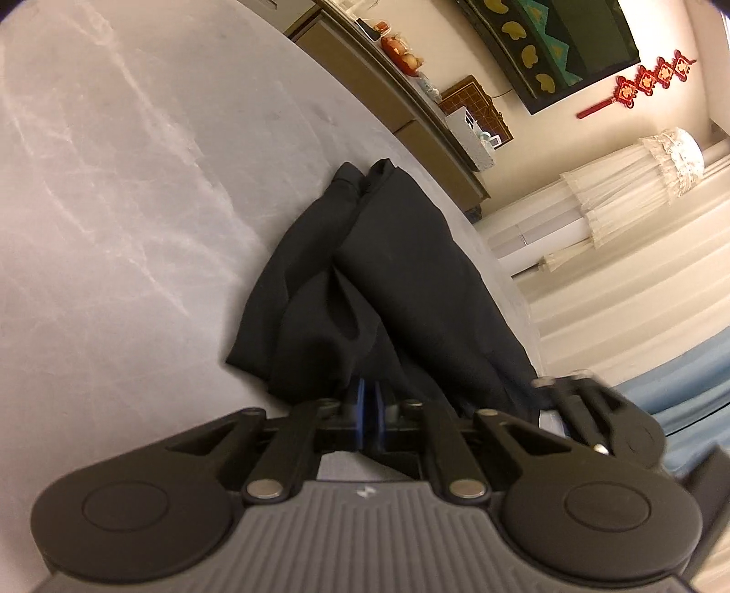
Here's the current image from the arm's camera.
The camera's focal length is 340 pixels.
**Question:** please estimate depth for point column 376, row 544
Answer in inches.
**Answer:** 1.9

